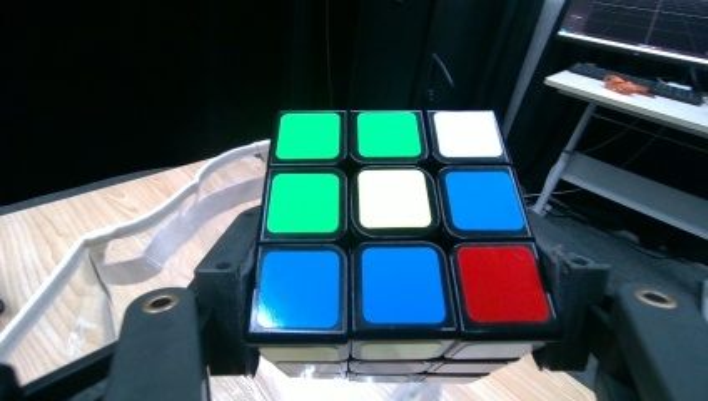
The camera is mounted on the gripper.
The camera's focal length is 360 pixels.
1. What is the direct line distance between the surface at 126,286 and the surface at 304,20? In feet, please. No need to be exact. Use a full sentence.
The direct distance between the surface at 126,286 and the surface at 304,20 works out to 4 feet.
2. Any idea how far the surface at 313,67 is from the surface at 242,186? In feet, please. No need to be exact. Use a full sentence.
The straight-line distance between the surface at 313,67 and the surface at 242,186 is 4 feet.
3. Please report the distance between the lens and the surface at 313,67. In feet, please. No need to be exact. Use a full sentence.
Measured from the camera, the surface at 313,67 is 5 feet away.
